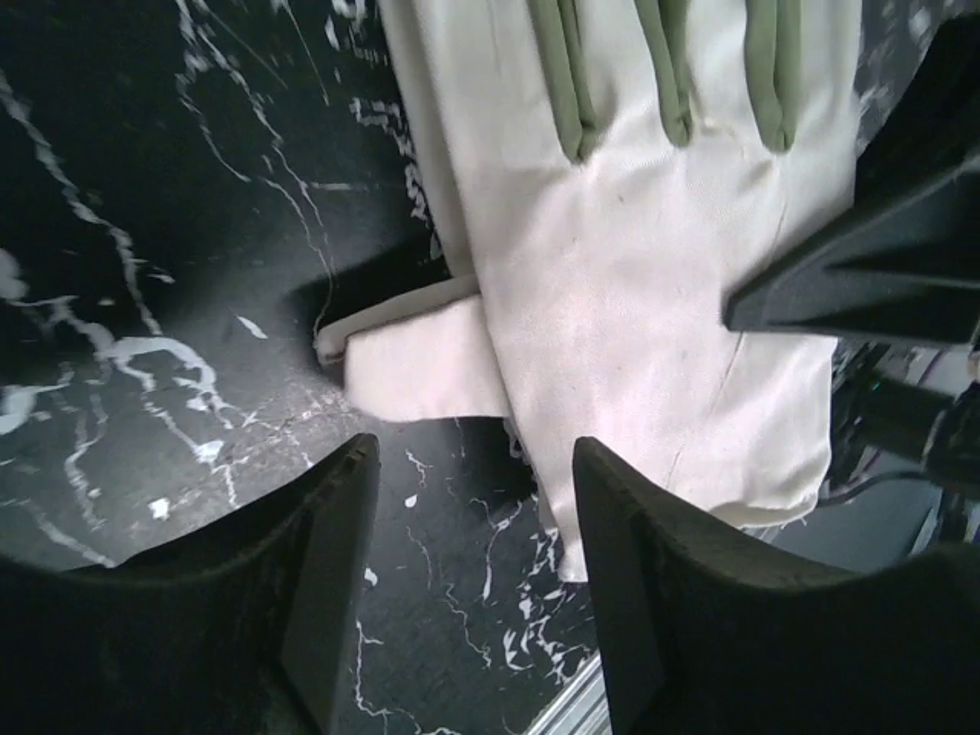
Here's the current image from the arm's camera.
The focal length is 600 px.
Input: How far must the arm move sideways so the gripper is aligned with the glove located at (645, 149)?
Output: Right: 0.053 m
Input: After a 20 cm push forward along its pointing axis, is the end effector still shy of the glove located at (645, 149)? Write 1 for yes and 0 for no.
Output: 0
